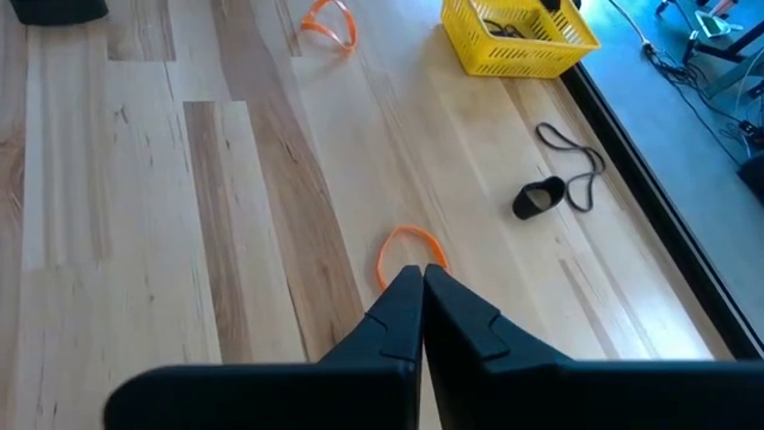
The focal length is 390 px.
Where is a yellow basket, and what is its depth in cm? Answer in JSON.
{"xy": [540, 55], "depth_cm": 39.5}
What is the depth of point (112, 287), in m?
0.211
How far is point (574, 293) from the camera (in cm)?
31.7
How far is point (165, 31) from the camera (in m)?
0.302
